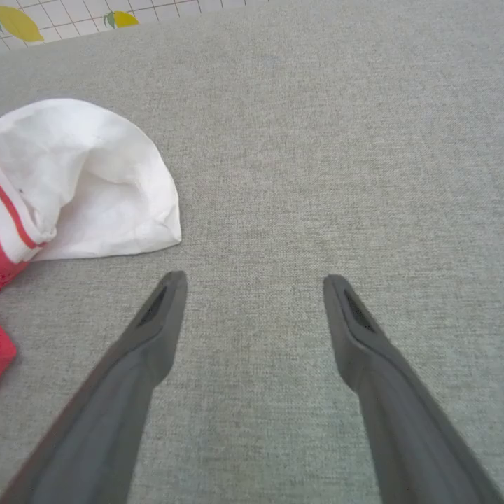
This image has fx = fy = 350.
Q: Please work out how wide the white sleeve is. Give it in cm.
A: 6.3 cm.
